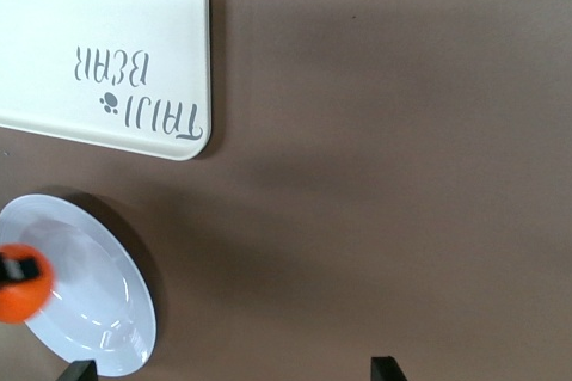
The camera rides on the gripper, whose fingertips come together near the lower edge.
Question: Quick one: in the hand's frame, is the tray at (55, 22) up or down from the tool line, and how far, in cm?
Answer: 18.4 centimeters up

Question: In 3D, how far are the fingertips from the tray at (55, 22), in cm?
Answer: 36.4 centimeters

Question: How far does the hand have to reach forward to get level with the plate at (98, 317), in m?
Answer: 0.343 meters

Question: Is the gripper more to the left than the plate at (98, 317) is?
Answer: no

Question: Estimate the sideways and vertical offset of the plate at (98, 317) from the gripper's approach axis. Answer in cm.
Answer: 17.4 centimeters left, 11.6 centimeters down

